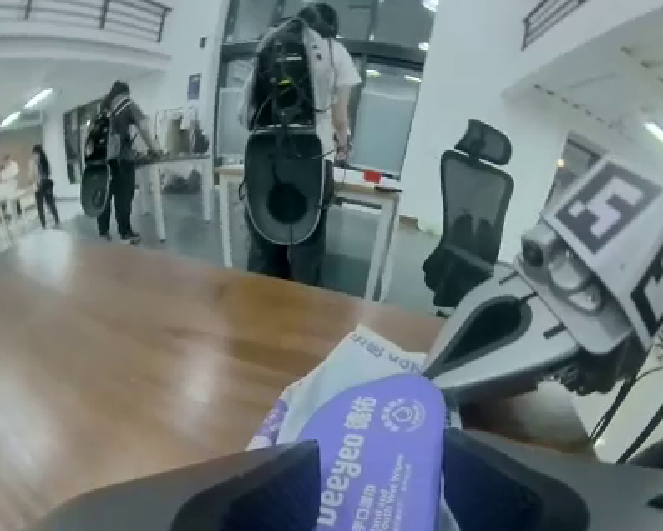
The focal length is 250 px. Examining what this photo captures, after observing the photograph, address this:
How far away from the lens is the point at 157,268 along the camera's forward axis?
1.035ft

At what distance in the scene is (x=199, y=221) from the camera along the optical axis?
3006mm

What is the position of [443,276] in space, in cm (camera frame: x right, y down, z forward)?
(46.0, 3.5, 98.0)

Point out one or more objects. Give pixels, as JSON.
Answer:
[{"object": "lid", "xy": [376, 476]}]

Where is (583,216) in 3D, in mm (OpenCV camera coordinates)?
(147, -38, 108)

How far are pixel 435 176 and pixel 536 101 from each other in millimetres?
2087

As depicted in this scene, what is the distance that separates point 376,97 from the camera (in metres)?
3.817

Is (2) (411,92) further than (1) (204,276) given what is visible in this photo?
Yes

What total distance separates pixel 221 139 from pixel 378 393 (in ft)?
17.012

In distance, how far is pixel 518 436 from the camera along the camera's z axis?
0.446ft

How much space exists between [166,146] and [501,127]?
5.440 metres

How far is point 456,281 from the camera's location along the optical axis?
3.026 ft

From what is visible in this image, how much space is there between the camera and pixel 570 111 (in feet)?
9.063

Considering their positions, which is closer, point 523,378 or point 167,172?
point 523,378

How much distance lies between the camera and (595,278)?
0.097 metres

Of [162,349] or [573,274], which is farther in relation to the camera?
[162,349]

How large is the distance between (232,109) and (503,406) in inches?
203.23

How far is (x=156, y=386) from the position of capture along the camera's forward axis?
0.155 m
